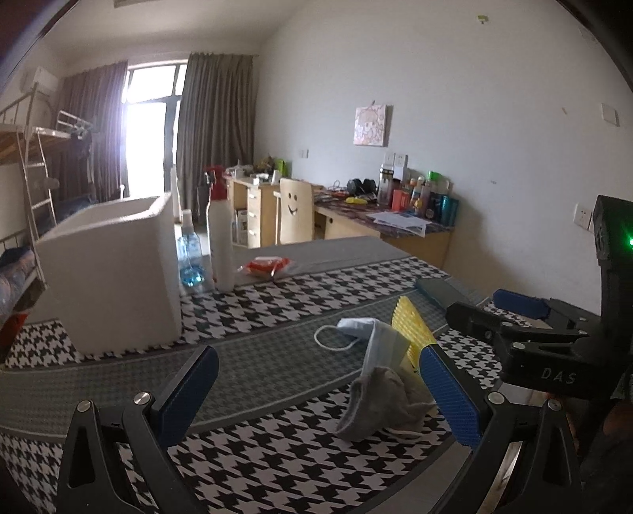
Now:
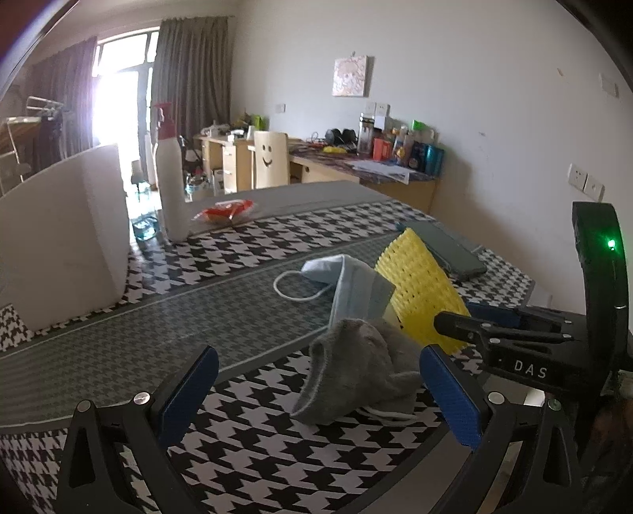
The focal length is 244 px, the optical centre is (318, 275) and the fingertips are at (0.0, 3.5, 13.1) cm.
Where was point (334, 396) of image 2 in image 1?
[366, 419]
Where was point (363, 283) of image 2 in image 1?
[388, 341]
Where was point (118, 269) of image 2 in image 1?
[176, 312]
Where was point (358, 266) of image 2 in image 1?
[384, 328]
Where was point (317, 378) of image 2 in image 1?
[355, 406]
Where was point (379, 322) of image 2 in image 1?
[398, 369]
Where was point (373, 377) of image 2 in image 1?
[393, 406]
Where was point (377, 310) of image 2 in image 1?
[397, 360]
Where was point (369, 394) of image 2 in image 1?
[390, 418]
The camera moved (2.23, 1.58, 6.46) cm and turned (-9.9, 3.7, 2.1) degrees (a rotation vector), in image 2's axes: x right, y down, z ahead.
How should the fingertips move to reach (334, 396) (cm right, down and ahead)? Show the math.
In image 1: (366, 419)
Lens distortion: too large to triangulate
Depth by eye ≈ 12.8 cm
Right of the camera ≈ 0.9 cm
Down from the camera ≈ 7.0 cm
Offset = (right, down, depth) - fingertips = (0.9, 7.0, 12.8) - (0.0, 3.5, 13.1) = (0.9, 3.5, -0.3) cm
If I closed now, would that point be between the fingertips? no
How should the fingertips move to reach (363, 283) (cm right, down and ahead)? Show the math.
In image 1: (388, 341)
Lens distortion: too large to triangulate
Depth by eye ≈ 17.3 cm
Right of the camera = (x - centre x) × depth / focal length = (363 - 318) × 17.3 / 244 = 3.2 cm
Down from the camera = (y - centre y) × depth / focal length = (283 - 275) × 17.3 / 244 = 0.6 cm
Offset = (right, down, depth) - fingertips = (3.2, 0.6, 17.3) - (0.0, 3.5, 13.1) = (3.2, -2.9, 4.2) cm
If I closed now, would that point be between the fingertips? no
